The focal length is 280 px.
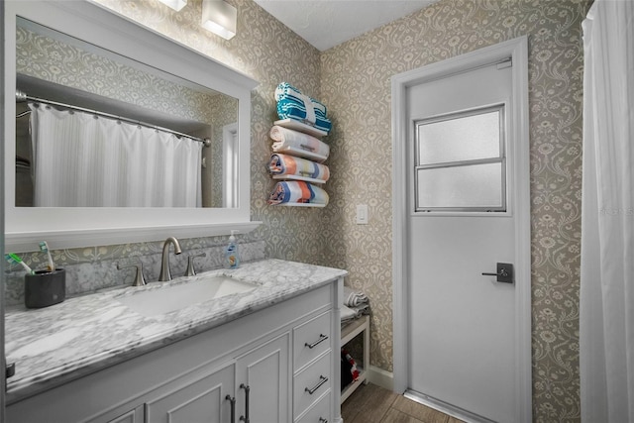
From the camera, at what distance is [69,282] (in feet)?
3.37

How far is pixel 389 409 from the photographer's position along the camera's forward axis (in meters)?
1.75

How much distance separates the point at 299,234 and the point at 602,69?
5.62 ft

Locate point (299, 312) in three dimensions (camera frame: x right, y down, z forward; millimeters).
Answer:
(-76, 443, 1208)

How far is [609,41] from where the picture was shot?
840 mm

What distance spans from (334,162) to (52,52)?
1646mm

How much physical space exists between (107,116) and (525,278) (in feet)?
7.04

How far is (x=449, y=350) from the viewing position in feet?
5.79

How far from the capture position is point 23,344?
0.67m

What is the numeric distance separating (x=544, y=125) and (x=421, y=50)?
2.85 ft

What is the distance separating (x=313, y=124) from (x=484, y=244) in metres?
1.33

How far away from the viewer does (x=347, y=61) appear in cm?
214

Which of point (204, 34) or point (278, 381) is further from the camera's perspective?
point (204, 34)

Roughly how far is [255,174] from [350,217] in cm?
80

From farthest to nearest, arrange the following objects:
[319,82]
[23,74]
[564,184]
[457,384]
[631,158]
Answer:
1. [319,82]
2. [457,384]
3. [564,184]
4. [23,74]
5. [631,158]

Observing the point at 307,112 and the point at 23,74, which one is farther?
the point at 307,112

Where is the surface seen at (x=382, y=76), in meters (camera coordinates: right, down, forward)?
(0.47, -0.96, 1.96)

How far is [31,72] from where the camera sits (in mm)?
981

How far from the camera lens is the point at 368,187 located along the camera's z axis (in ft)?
6.66

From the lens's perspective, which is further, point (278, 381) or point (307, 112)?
point (307, 112)

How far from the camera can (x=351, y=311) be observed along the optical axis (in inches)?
72.9

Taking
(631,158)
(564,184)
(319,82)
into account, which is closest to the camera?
(631,158)

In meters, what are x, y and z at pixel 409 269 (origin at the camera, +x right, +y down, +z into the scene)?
(0.65, 0.41, 1.92)
